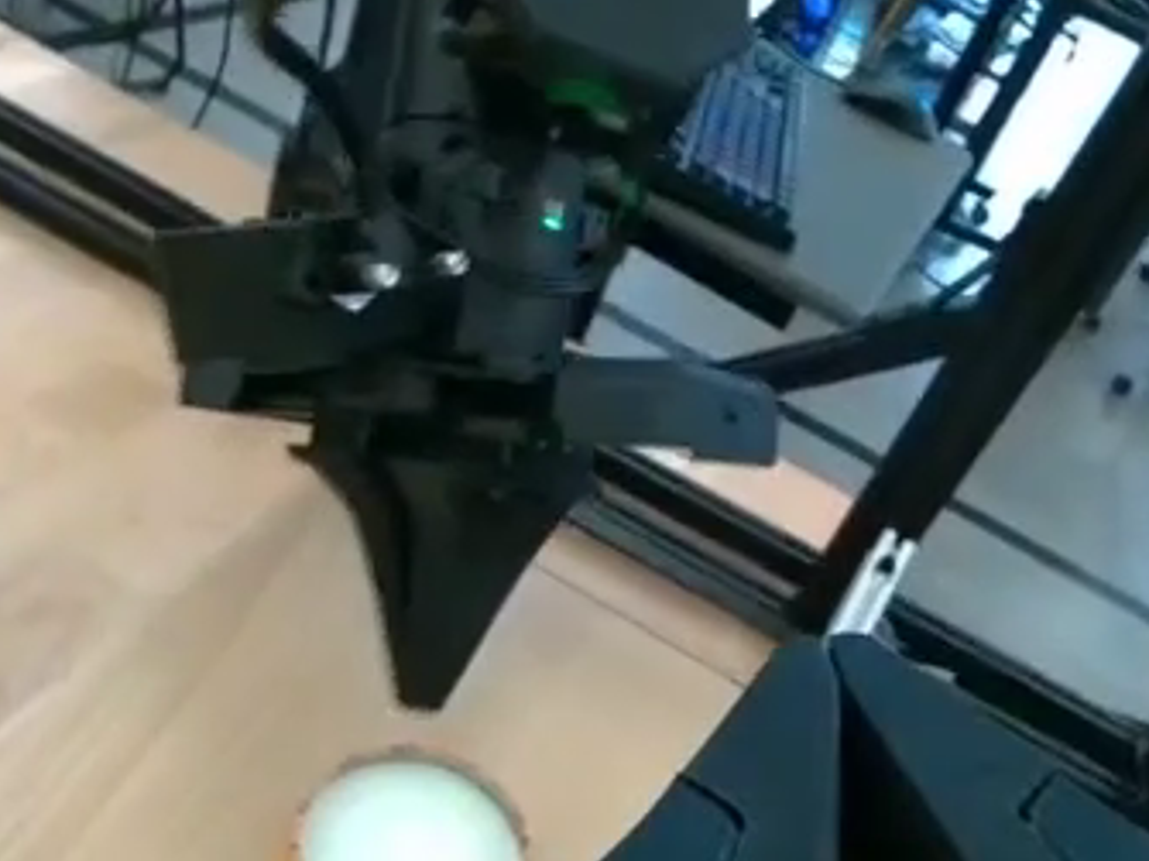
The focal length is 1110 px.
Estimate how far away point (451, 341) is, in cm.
28.5
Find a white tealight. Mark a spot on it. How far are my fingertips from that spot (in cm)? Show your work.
Where the fingertips would meet: pixel (815, 675), depth ≈ 11.0 cm
White tealight: pixel (409, 835), depth ≈ 28.1 cm
Forward = object depth - fingertip depth = 28.1 - 11.0 = 17.1 cm
Right of the fingertips ≈ -8.7 cm
Down from the fingertips ≈ 7.1 cm
Straight-line distance = √(forward² + right² + down²) = √(17.1² + (-8.7)² + 7.1²) = 20.5 cm
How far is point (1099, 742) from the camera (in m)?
0.691
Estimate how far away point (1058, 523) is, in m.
2.732
